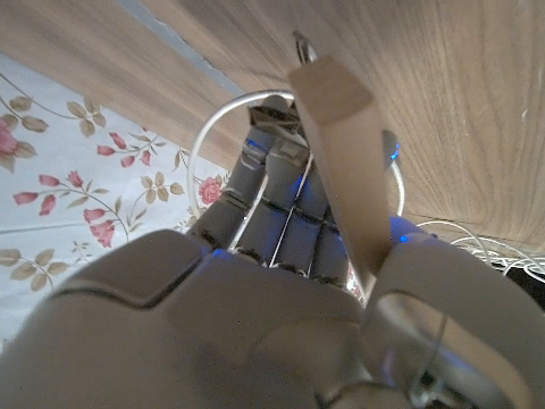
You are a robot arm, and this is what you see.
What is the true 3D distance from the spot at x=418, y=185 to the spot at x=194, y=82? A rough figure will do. Straight line: 10 in.
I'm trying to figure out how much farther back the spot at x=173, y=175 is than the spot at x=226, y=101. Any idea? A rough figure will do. My estimate is 9 in.
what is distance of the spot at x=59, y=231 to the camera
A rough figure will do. 15 in, roughly.
